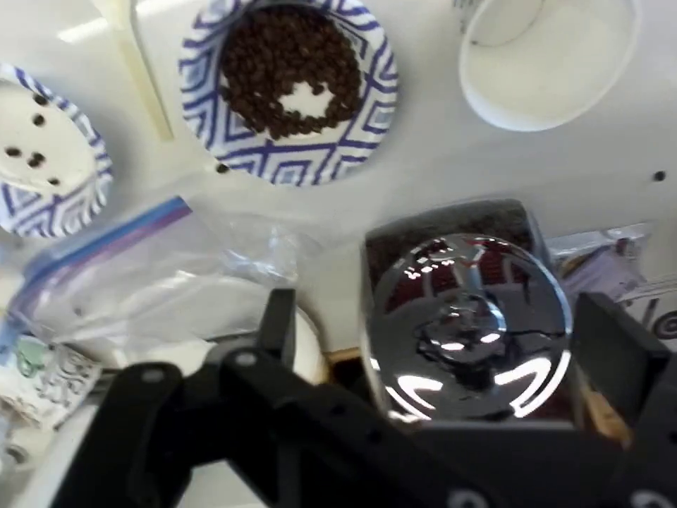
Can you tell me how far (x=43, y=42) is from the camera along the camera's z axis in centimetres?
36.3

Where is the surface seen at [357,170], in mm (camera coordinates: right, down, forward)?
(16, -70, 434)

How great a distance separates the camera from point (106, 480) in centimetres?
8.1

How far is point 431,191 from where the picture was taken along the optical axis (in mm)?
449

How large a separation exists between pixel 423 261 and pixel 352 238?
0.14m

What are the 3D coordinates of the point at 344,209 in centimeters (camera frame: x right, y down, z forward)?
(0.5, -3.9, 46.0)

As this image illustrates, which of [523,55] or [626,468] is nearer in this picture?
[626,468]

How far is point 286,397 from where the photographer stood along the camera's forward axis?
9.5cm

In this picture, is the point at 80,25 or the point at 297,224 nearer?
the point at 80,25

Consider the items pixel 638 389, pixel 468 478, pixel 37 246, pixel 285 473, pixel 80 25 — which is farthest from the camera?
pixel 37 246

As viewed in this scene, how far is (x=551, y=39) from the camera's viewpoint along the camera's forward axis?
33.4cm

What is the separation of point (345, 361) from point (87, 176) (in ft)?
1.07

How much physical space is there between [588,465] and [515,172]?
0.38m

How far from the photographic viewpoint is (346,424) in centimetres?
8.7

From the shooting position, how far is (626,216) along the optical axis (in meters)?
0.47

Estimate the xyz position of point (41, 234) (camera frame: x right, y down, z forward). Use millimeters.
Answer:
(-253, -17, 440)

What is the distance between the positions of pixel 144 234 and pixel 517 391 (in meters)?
0.32

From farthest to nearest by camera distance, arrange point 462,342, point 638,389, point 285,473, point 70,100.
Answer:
point 70,100 → point 462,342 → point 638,389 → point 285,473

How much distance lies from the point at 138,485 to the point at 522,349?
0.935 ft

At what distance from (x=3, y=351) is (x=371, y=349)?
379mm

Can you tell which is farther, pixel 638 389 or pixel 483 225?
pixel 483 225

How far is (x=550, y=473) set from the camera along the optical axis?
8.5cm

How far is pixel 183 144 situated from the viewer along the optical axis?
418 mm
